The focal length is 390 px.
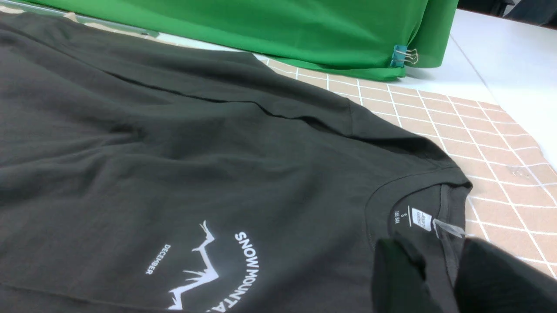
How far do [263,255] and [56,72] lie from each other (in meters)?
0.36

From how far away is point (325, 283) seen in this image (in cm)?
29.1

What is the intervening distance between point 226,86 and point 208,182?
201 mm

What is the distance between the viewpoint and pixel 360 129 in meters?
0.48

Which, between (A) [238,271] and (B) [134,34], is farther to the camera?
(B) [134,34]

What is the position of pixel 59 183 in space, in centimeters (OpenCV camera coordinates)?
(-18.8, 1.6, 32.8)

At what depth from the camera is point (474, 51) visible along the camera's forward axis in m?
0.86

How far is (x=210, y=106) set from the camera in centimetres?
47.0

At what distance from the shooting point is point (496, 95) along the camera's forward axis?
66.1cm

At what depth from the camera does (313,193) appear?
0.37m

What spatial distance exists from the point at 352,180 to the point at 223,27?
1.276 ft

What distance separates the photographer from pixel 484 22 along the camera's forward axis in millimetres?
1128

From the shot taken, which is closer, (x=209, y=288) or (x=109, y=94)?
(x=209, y=288)

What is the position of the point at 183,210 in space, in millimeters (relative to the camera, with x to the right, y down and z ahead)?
(-86, 39, 330)

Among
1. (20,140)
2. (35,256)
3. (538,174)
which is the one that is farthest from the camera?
(538,174)

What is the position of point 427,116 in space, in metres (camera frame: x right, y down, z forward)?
(0.197, -0.066, 0.553)

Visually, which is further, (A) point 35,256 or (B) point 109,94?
(B) point 109,94

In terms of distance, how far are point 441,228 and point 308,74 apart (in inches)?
13.58

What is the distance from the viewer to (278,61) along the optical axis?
0.65m

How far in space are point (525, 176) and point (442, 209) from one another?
0.15 m

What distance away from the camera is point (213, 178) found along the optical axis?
1.205 ft

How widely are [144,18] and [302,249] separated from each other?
0.53m

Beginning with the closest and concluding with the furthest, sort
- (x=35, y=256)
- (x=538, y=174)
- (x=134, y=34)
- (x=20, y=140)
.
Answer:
(x=35, y=256), (x=20, y=140), (x=538, y=174), (x=134, y=34)
